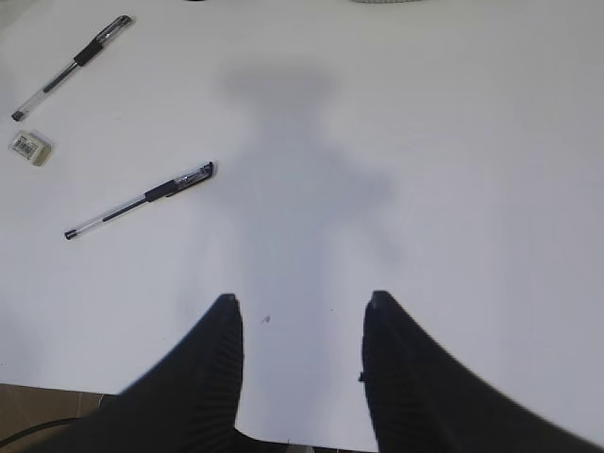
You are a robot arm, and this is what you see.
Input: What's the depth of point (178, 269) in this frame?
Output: about 16.5 inches
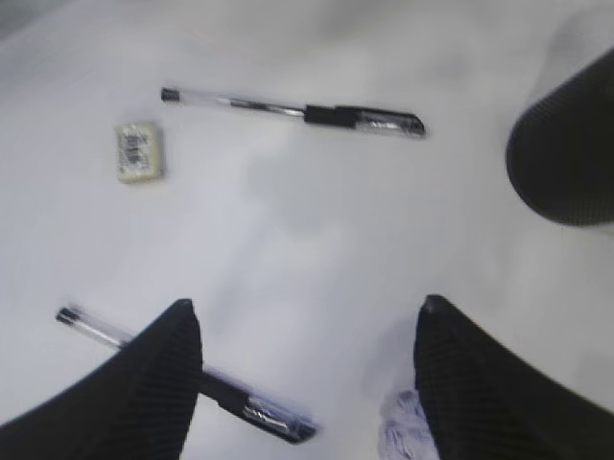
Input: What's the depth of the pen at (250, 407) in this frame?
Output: about 9.6 inches
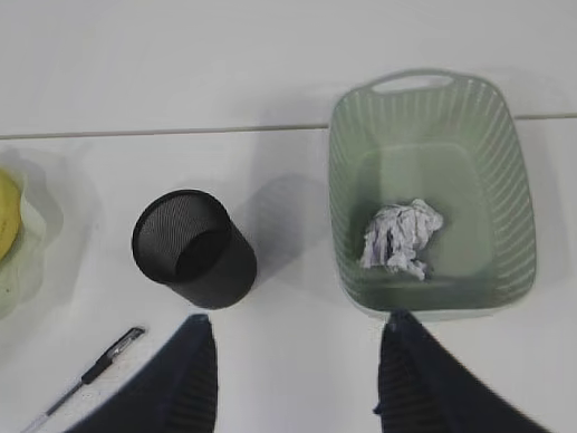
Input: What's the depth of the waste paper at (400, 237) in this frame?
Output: about 18.8 inches
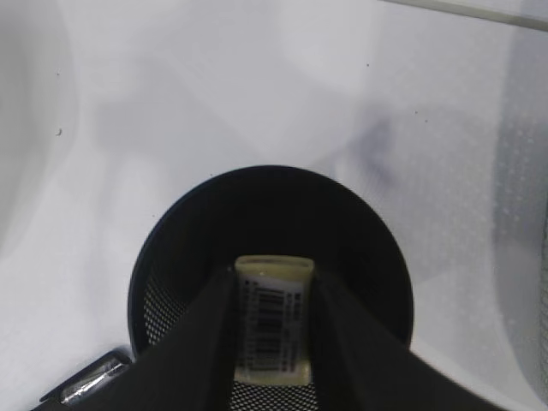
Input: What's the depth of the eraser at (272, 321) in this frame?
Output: about 4.3 inches
